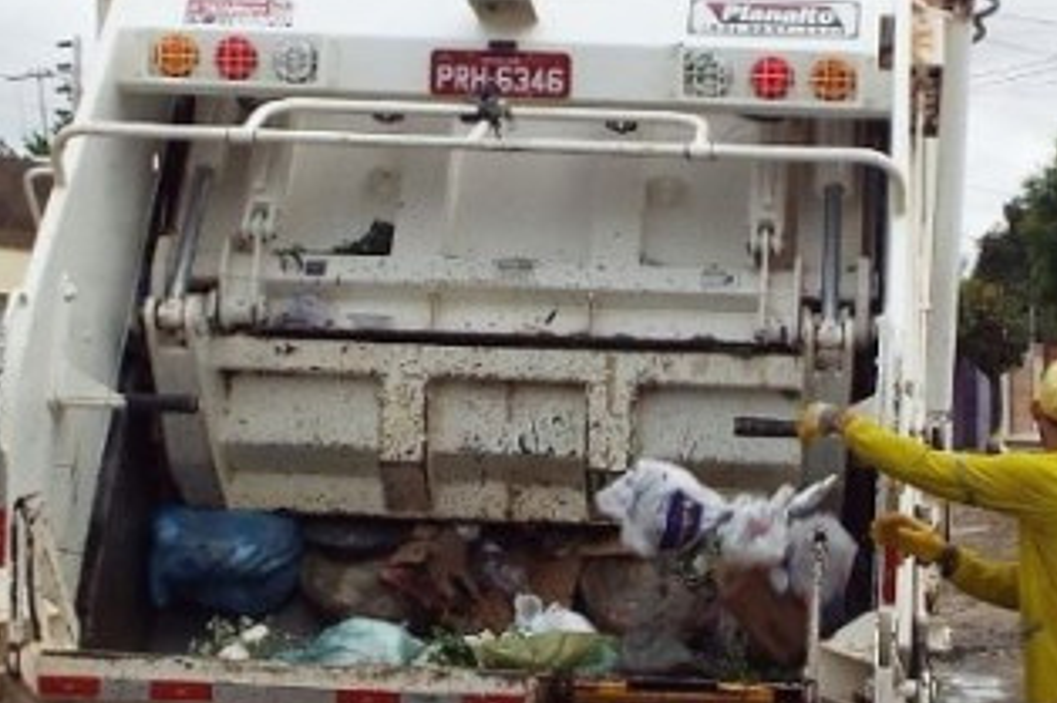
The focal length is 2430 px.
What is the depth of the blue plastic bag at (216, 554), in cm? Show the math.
Opposite edges: (147, 560), (301, 560)
Actual span ≈ 39.8 cm
Span in the image = 301 − 147 = 154 px
Distance from the camera = focal length × actual span / span in the image = 2430 × 39.8 / 154 = 628.0 cm
